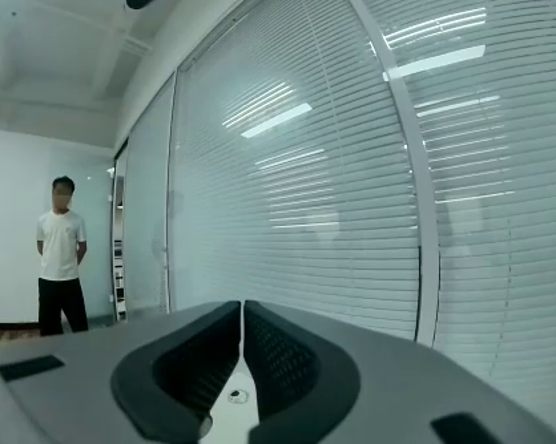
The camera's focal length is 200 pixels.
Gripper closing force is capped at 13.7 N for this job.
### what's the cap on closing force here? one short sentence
The closing force is capped at 13.7 N.

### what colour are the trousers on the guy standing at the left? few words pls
Black

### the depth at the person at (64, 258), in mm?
About 1430 millimetres.

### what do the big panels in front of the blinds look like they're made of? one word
Glass

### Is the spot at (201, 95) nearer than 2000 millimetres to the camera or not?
Yes.

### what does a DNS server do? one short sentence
It translates domain names into IP addresses.

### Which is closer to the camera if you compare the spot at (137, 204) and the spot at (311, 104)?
The spot at (311, 104).

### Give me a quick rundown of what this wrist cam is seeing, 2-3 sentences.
The view looks across a grey surface in an indoor, office-like room, with the dark gripper jaws at the bottom of the frame. A large glass partition with horizontal blinds fills most of the view and reflects the ceiling lights. Someone in a white T-shirt stands on the left with their hands behind their back.

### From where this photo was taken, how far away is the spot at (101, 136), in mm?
About 2186 millimetres.

